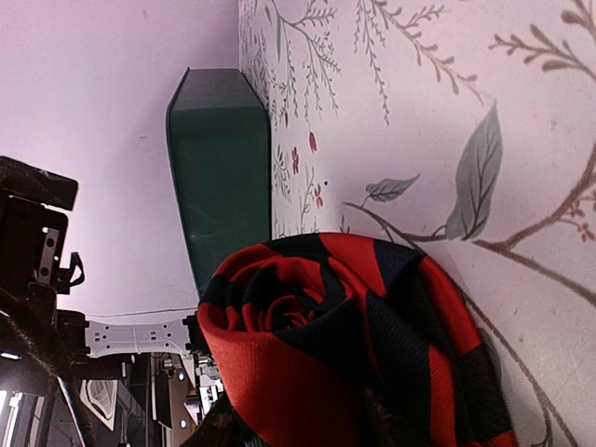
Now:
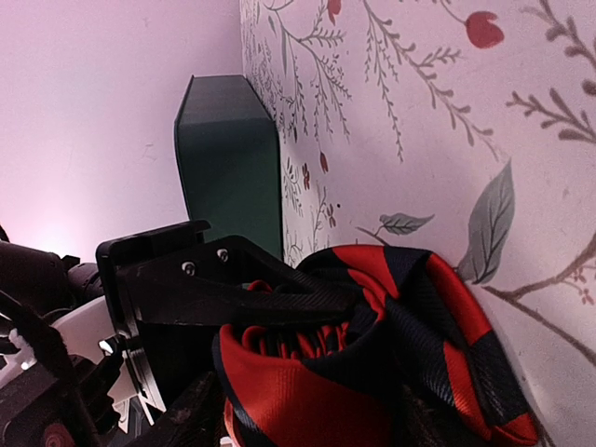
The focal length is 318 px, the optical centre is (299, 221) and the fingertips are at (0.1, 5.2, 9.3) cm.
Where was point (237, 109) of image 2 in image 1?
[231, 98]
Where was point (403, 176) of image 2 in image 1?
[390, 140]
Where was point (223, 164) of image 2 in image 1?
[213, 150]
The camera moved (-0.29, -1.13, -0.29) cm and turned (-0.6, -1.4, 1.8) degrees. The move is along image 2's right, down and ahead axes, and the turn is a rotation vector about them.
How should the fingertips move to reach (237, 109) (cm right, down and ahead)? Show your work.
Match in image 1: (231, 98)
Lens distortion: too large to triangulate
Depth ≈ 27.6 cm
Right of the camera ≈ -5.7 cm
Down from the camera ≈ -10.3 cm
From the fingertips = (right, down, depth) - fingertips = (-5.7, -10.3, 27.6) - (0.1, 5.2, 9.3) = (-5.8, -15.5, 18.3) cm
Between the fingers? no
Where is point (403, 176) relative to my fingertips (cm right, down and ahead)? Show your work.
Match in image 1: (390, 140)
Lens distortion: small
Corrected for the turn = (390, 140) rotated by (0.6, 1.4, -1.8) degrees = (396, 133)
Shift in y = 133 - 176 = -43 px
Pixels from centre = 133 - 221 = -88 px
Depth = (focal length × move down - pixels from centre × move ahead) / shift = (318 × (-1.13) - (-88) × (-0.29)) / (-43) = (-359.34 - 25.52) / (-43) = -384.86 / (-43) = 9.0 cm
Right of the camera ≈ 3.1 cm
Down from the camera ≈ -1.3 cm
From the fingertips = (right, down, depth) - fingertips = (3.1, -1.3, 9.0) - (0.1, 5.2, 9.3) = (3.0, -6.5, -0.3) cm
Between the fingers? no
